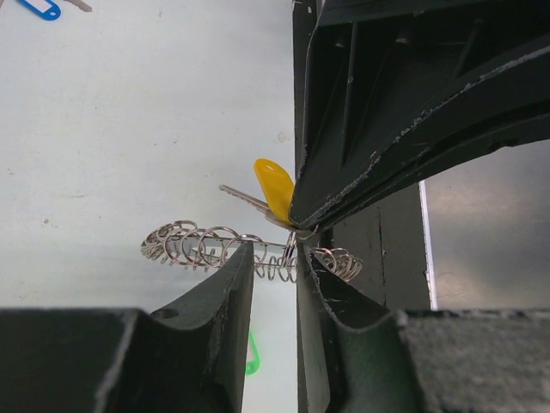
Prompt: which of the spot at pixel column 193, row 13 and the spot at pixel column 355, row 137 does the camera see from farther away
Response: The spot at pixel column 193, row 13.

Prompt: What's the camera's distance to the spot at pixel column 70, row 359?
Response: 32mm.

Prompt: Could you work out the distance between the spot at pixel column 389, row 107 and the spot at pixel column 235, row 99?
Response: 320mm.

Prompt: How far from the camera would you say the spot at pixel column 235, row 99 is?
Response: 396mm.

